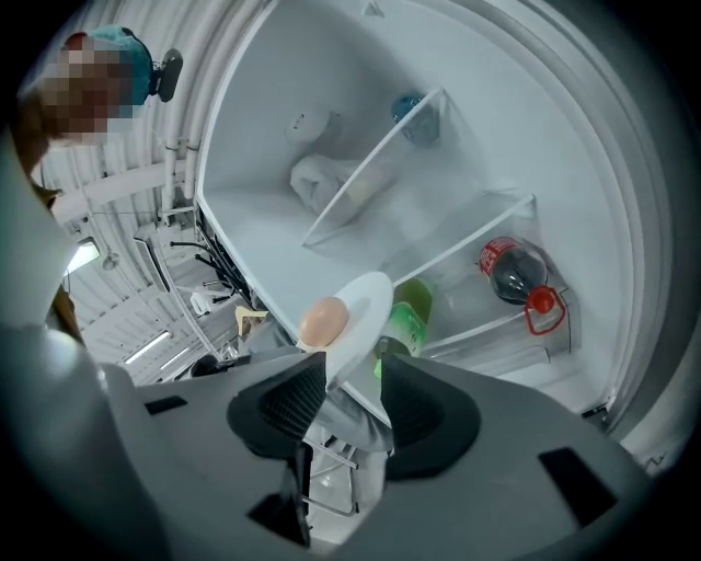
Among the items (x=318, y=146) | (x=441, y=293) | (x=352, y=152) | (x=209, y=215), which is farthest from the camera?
(x=441, y=293)

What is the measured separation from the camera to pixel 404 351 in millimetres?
302

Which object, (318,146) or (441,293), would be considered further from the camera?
(441,293)

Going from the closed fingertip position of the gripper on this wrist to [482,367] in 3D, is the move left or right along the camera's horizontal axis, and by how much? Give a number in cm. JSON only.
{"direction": "right", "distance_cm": 29.8}

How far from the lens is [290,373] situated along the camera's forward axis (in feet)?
0.226

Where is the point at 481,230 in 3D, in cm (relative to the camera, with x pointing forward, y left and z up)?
(20.2, -19.2, 7.0)

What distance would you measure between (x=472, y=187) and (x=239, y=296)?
94.6cm

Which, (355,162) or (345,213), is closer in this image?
(355,162)

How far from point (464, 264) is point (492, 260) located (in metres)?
0.223

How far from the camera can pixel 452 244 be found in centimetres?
45.5

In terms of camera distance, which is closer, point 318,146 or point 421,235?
point 318,146

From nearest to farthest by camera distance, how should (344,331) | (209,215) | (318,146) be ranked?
(344,331) < (209,215) < (318,146)

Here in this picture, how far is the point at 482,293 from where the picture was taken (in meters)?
0.435

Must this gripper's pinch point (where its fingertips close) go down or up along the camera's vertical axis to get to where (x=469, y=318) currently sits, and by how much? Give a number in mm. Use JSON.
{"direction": "down", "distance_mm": 82}

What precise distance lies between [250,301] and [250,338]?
15.7cm

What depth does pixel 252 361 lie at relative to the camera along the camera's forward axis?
152 mm

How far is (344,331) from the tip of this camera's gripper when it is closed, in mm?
42

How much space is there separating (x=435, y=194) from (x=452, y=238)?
141mm

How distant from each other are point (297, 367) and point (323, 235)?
0.421 metres

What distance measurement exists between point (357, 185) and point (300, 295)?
32.9 centimetres

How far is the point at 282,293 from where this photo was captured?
0.304 meters

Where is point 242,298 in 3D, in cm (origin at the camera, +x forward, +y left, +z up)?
(64.7, 47.7, -8.9)

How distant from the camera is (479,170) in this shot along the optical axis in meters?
0.281

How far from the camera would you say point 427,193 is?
1.428ft

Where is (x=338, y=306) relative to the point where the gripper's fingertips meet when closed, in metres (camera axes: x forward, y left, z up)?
(0.041, 0.004, 0.028)

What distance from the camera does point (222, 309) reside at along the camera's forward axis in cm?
88.7

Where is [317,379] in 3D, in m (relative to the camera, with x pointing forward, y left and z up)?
(0.088, 0.020, -0.060)
